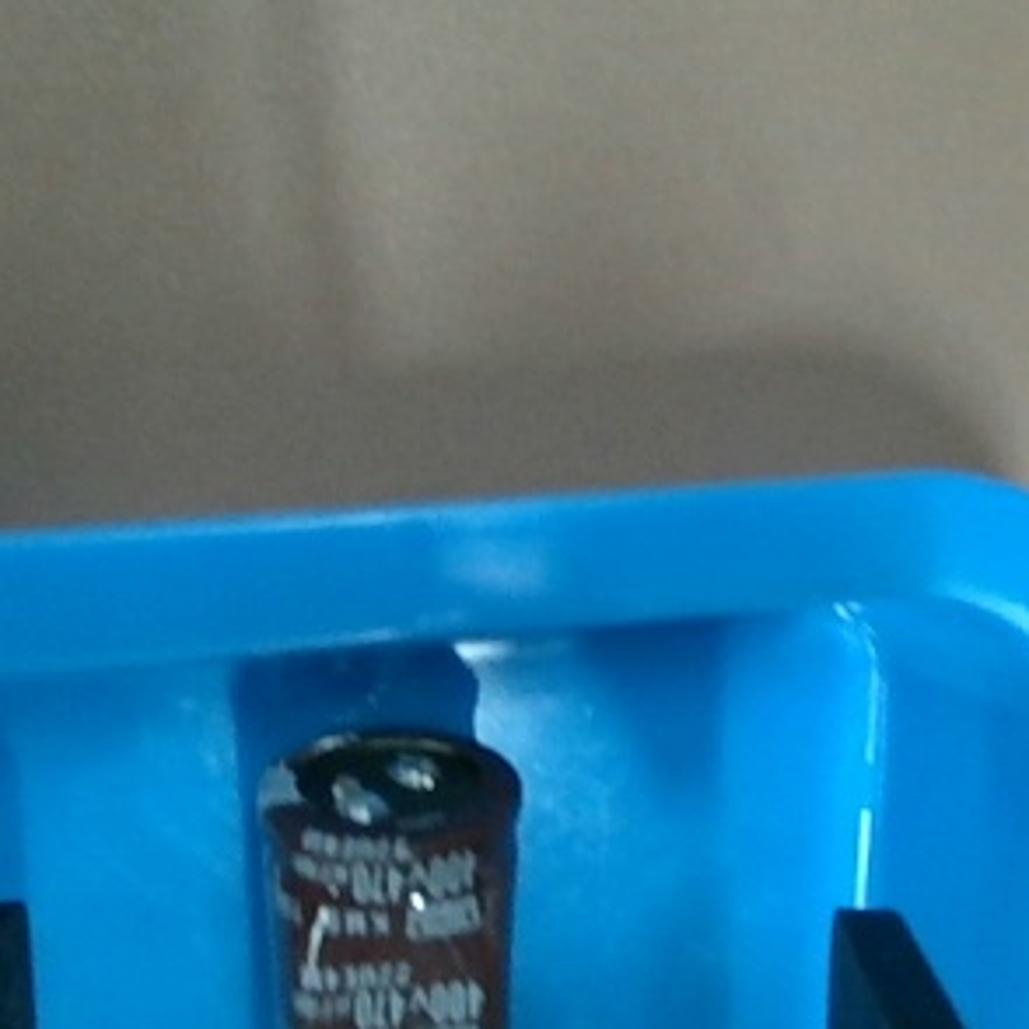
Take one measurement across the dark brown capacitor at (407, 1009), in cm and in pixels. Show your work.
Actual size ≈ 2.4 cm
Edge pixels: (285, 1009), (505, 1009)
Size in pixels = 505 − 285 = 220 px
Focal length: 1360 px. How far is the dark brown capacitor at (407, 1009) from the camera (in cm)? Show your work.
Distance = focal length × actual size ÷ size in pixels = 1360 × 2.4 ÷ 220 = 14.8 cm
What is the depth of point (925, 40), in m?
0.165
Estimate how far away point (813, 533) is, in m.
0.141
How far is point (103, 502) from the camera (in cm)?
15.7
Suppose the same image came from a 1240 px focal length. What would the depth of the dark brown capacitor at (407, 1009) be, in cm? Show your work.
Distance = focal length × actual size ÷ size in pixels = 1240 × 2.4 ÷ 220 = 13.5 cm
